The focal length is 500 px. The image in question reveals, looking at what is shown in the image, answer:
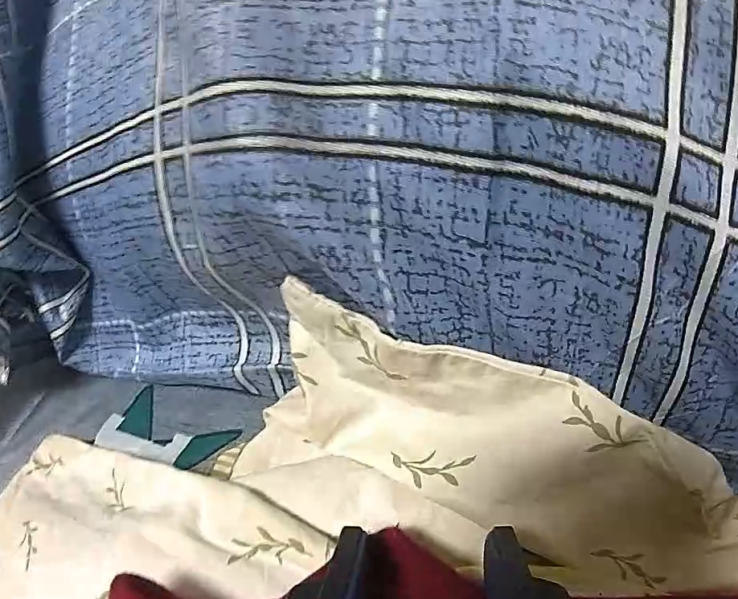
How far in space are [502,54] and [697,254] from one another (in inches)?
2.76

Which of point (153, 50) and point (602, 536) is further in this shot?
point (153, 50)

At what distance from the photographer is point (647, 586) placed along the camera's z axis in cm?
10.0

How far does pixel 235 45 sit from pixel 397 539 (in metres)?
0.15

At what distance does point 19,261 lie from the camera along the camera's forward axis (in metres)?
0.22

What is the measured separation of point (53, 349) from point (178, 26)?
19.8 centimetres

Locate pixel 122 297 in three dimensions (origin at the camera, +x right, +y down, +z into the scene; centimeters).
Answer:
(-11.2, -0.6, 21.0)

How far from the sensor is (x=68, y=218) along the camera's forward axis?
0.678 ft

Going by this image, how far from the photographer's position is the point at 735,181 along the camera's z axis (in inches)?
3.83

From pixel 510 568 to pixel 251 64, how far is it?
15.0 centimetres

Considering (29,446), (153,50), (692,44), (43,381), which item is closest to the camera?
(692,44)

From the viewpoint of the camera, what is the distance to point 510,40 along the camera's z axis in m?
0.11

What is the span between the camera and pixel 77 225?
206 mm

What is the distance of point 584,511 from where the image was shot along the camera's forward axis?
0.12m

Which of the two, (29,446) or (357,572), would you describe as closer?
(357,572)

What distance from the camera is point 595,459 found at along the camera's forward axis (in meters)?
0.12

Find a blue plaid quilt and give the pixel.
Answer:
(450,146)

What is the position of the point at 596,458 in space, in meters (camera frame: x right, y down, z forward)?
(0.064, 0.043, 0.124)
